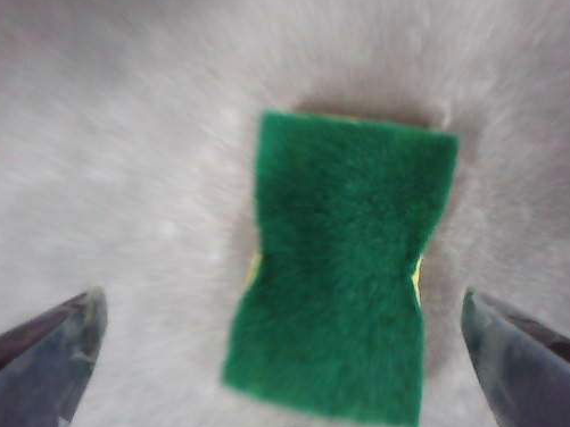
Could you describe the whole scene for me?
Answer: A green, rough-textured scouring pad with slivers of yellow showing at its edges lies on a pale grey, furry-looking surface. The tips of a gripper poke in from the lower left and lower right corners. The picture is a bit blurry, and the grey background is darker toward the top left.
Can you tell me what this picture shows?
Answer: It shows a green scouring sponge with a pinched-in waist, seen from above between the two tips of a gripper.
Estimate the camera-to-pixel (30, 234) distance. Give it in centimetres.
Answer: Depth: 22.0 cm.
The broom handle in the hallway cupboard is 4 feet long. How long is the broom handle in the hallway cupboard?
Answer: The broom handle is 4 feet long.
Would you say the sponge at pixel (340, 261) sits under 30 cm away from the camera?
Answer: Yes.
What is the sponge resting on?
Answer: It is lying on a soft, pale grey, fuzzy-looking surface.
